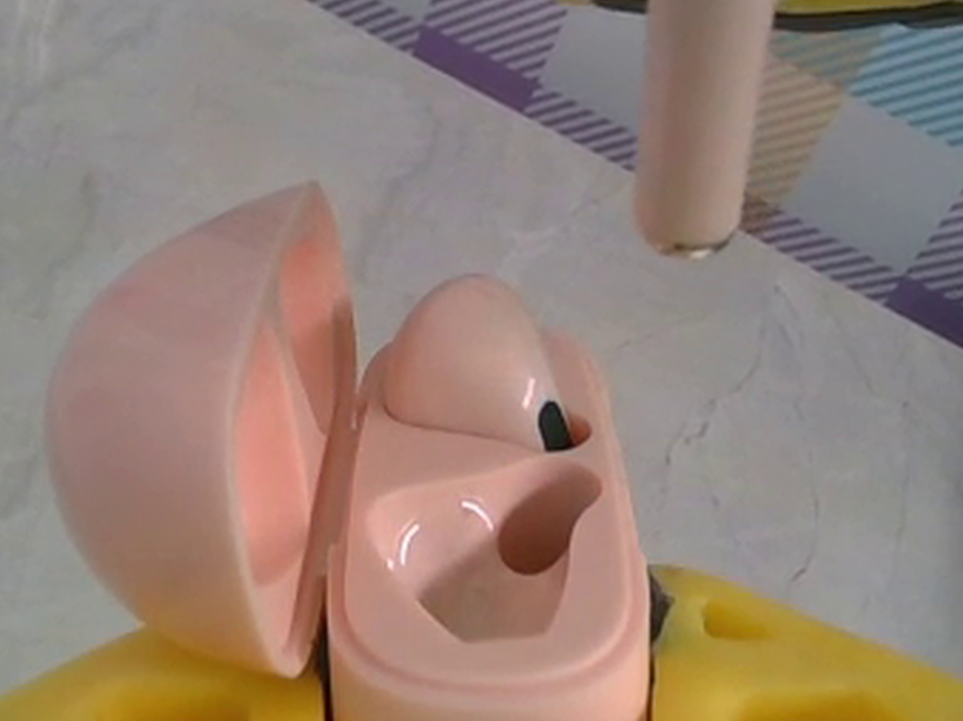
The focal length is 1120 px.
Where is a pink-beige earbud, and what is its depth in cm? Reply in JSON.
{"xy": [465, 369], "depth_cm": 8.4}
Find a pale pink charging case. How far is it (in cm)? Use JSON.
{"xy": [237, 488], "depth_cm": 5.9}
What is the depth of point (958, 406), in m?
0.578
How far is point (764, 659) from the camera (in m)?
0.070
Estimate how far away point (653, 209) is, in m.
0.061
